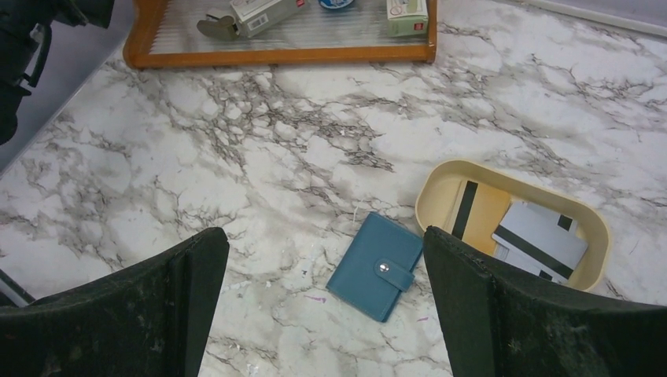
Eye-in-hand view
Looking down the gripper's axis, how far ahead of the tips is the tan oval tray at pixel 457,170?
Roughly 7.8 inches ahead of the tips.
left or right of the gripper, the tan oval tray at pixel 457,170?
Confirmed: right.
